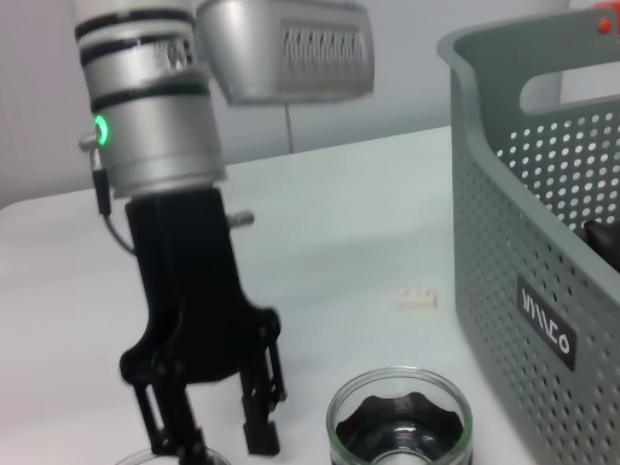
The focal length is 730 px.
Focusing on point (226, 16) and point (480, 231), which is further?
point (480, 231)

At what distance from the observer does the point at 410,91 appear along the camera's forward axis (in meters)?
0.80

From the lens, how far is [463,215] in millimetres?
439

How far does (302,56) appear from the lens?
0.34m

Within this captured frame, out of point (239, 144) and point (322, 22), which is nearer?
point (322, 22)

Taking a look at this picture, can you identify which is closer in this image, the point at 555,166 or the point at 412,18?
the point at 555,166

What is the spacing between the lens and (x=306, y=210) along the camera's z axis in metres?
0.66

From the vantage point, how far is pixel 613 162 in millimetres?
508

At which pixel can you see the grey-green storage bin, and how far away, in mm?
(583,255), 291 mm

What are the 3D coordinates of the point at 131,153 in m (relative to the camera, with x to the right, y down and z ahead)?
(-0.080, -0.035, 0.336)

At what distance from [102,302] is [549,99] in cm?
54.2

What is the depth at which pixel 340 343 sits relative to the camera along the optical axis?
0.50 metres

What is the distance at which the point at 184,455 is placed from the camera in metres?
0.36

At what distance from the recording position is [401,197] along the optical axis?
0.67 metres

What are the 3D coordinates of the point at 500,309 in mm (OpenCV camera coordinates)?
(105, 43, 397)

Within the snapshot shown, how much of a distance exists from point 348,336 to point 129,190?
0.22 meters

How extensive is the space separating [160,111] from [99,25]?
4.4 centimetres

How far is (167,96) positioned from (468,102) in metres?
0.15
